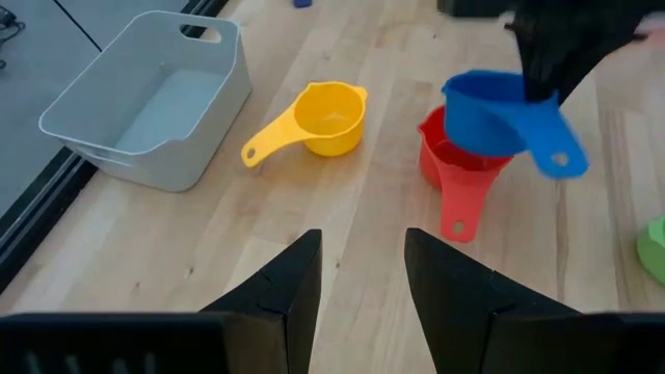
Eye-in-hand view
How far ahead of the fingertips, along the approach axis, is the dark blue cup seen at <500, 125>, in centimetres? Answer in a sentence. The approach depth from the fingertips to the dark blue cup seen at <500, 125> is about 13.7 centimetres.
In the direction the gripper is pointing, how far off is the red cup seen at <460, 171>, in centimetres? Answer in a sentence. The approach depth from the fingertips to the red cup seen at <460, 171> is about 18.2 centimetres.
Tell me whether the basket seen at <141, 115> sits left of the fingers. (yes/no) yes
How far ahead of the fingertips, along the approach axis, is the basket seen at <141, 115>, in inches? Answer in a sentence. Looking down the gripper's axis, the fingertips are behind the basket seen at <141, 115> by 13.1 inches.
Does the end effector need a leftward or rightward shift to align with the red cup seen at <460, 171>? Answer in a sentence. With respect to the fingers, the red cup seen at <460, 171> is located on the right.
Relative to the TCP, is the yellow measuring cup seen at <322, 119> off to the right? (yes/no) no
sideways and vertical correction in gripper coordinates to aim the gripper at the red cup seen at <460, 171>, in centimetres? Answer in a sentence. To center the red cup seen at <460, 171> on the tool axis, the gripper moves 9.8 centimetres right and 2.9 centimetres down.
